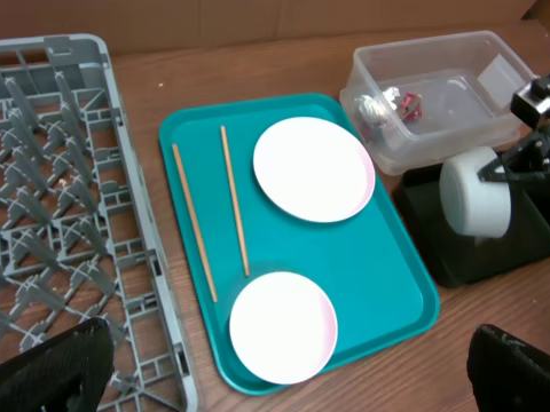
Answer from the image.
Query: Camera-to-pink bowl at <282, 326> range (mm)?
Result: 449 mm
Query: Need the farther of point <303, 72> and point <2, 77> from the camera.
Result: Point <303, 72>
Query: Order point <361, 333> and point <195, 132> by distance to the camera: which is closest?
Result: Point <361, 333>
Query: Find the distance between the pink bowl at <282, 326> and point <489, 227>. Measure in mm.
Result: 275 mm
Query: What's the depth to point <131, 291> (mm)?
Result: 443 mm
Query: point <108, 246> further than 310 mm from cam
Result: Yes
